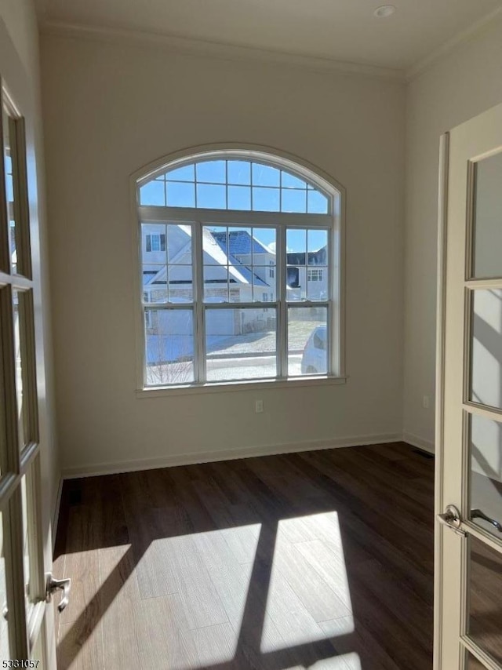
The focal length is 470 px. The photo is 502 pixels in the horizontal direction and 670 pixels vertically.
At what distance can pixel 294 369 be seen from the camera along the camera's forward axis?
4633 mm

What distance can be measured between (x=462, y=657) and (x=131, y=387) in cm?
323

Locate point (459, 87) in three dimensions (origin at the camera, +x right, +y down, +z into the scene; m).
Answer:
(1.78, -2.12, 4.01)

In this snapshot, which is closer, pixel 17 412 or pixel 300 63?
pixel 17 412

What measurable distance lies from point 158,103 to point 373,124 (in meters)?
2.07

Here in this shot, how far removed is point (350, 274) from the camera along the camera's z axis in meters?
4.63

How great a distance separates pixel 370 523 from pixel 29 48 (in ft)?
12.0

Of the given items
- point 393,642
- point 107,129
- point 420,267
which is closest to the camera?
point 393,642

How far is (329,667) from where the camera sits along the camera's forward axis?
6.12ft

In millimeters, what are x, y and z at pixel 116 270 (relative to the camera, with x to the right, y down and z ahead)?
(-1134, -546, 3953)

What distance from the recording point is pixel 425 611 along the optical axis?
220 centimetres

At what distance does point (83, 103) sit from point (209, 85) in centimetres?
108

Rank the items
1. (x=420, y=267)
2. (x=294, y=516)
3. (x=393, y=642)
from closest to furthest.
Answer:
(x=393, y=642) < (x=294, y=516) < (x=420, y=267)

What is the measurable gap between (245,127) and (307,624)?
3.81 metres

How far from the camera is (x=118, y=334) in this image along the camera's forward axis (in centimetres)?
398

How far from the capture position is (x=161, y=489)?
364 cm

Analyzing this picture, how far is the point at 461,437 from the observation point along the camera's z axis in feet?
4.13

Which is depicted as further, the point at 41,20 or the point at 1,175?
the point at 41,20

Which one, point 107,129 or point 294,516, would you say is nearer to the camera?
point 294,516

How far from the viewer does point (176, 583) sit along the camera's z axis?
8.05ft

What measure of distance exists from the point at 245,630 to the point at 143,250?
119 inches

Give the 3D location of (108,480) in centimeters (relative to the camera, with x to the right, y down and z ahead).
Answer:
(-117, 119, 385)

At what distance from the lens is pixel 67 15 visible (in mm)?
3525
